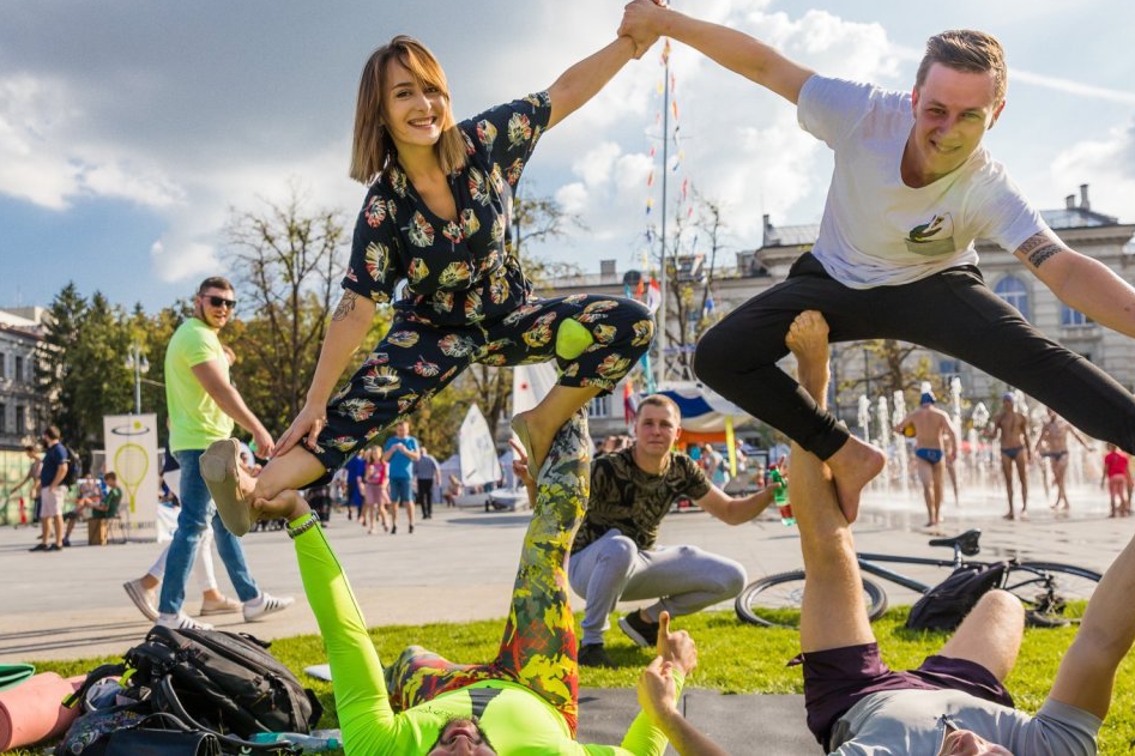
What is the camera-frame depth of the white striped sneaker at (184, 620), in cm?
602.7
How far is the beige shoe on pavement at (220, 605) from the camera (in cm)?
730.1
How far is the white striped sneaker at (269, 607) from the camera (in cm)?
693.0
